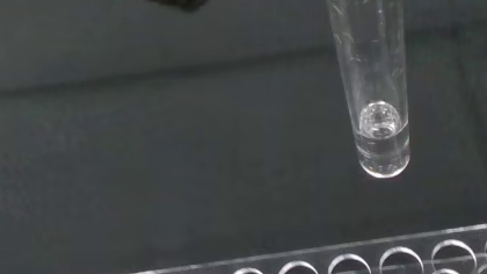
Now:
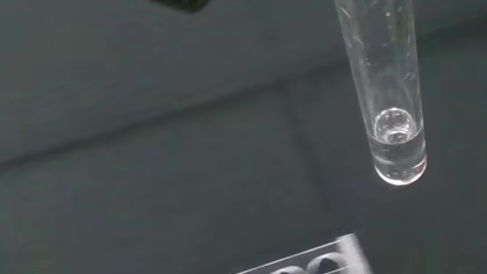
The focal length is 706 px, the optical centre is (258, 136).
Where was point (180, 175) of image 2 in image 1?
[330, 117]
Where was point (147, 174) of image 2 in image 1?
[294, 110]
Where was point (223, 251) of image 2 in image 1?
[372, 209]
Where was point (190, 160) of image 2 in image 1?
[343, 102]
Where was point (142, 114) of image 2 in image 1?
[293, 43]
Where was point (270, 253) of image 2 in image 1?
[427, 221]
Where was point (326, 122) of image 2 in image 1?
out of view
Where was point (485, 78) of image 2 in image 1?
out of view
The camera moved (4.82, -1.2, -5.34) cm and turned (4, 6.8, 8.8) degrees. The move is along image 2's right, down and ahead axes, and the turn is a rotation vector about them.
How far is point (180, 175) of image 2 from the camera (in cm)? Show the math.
Match in image 1: (330, 117)
Lens distortion: small
Corrected for the turn = (330, 117) rotated by (-4, -6.8, -8.8) degrees = (246, 162)
Shift in x = 246 - 180 = 66 px
Pixels from centre = 246 - 258 = -12 px
Depth = (focal length * move right - pixels from centre * move ahead) / shift = (706 * 4.82 - (-12) * (-5.34)) / 66 = (3402.92 - 64.08) / 66 = 3338.84 / 66 = 50.6 cm
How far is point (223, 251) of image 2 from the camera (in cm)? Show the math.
Match in image 1: (372, 209)
Lens distortion: small
Corrected for the turn = (372, 209) rotated by (-4, -6.8, -8.8) degrees = (302, 246)
Shift in x = 302 - 223 = 79 px
Pixels from centre = 302 - 258 = 44 px
Depth = (focal length * move right - pixels from centre * move ahead) / shift = (706 * 4.82 - 44 * (-5.34)) / 79 = (3402.92 - (-234.96)) / 79 = 3637.88 / 79 = 46.0 cm
